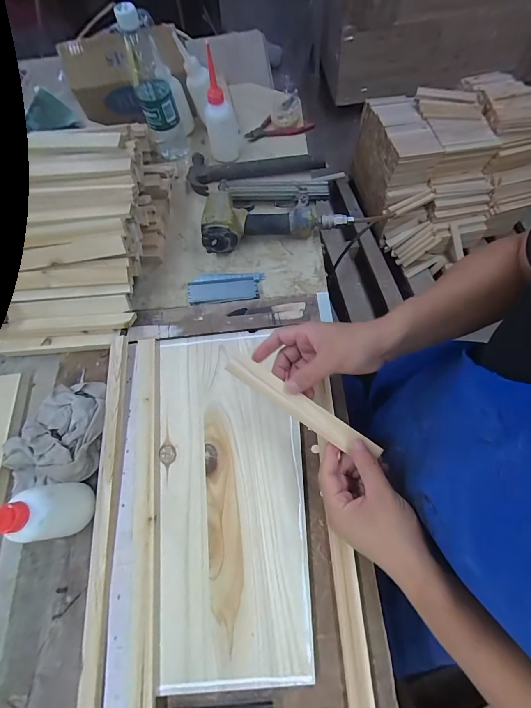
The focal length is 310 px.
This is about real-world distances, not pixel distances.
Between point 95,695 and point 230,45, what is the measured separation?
1310mm

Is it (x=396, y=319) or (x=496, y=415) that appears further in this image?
(x=396, y=319)

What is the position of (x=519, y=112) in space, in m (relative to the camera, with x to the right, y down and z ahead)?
(0.837, -0.794, 0.992)

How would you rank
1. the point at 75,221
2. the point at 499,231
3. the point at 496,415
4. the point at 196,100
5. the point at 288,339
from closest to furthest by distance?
the point at 496,415 < the point at 288,339 < the point at 75,221 < the point at 196,100 < the point at 499,231

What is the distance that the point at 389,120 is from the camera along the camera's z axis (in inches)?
42.49

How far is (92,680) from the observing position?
351 millimetres

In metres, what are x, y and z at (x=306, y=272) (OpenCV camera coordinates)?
(0.073, -0.146, 0.550)

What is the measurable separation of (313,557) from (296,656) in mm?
96

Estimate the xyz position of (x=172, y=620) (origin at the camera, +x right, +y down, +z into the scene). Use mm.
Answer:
(-108, 311, 369)

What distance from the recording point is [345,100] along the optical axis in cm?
155.3

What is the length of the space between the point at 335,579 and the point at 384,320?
12.41 inches

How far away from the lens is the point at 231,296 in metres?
0.535

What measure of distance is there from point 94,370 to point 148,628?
0.351 meters

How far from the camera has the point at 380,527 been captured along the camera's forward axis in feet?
0.961

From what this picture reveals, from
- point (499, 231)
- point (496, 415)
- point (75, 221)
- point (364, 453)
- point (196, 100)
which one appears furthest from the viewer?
point (499, 231)

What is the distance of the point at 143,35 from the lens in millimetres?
512

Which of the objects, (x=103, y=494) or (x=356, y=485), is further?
(x=103, y=494)

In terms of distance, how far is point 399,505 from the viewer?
0.984 feet

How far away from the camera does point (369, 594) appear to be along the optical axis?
14.55 inches

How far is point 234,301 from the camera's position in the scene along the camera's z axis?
0.534 metres

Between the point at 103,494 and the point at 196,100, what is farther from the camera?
the point at 196,100

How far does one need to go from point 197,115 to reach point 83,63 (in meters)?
0.218

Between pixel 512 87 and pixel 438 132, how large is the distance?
0.278 metres
